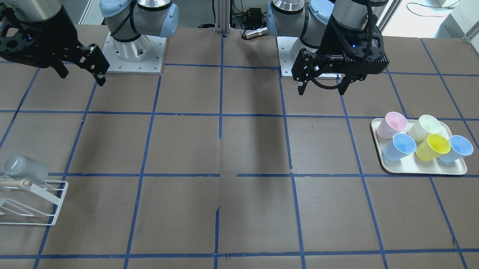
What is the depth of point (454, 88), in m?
1.092
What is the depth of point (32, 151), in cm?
86.5
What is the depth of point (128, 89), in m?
1.009
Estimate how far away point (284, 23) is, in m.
0.934
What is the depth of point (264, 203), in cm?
80.8
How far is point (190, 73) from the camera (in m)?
1.063
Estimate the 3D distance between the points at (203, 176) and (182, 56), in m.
0.551
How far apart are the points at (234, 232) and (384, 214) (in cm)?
47.2
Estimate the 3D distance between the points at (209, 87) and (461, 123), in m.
0.982
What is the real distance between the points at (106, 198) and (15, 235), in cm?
24.9
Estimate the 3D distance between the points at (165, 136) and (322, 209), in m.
0.574
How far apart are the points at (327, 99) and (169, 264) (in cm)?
80.2
